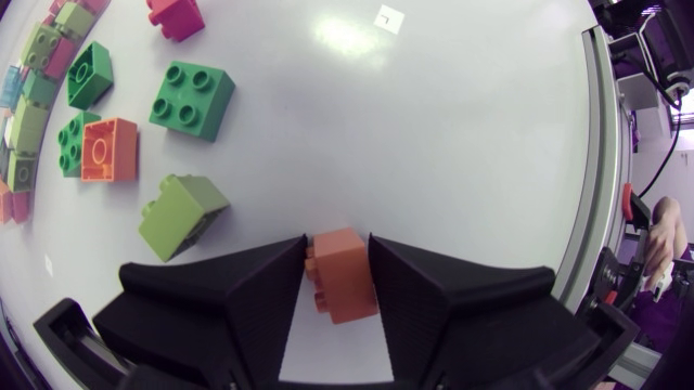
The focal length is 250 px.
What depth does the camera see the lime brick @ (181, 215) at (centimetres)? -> 7.8 centimetres
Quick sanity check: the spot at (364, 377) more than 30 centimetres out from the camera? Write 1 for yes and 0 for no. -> 0
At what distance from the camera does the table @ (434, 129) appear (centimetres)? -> 12.2 centimetres
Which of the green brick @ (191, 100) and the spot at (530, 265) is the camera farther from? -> the spot at (530, 265)
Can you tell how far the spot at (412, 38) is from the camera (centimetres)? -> 12.1 centimetres
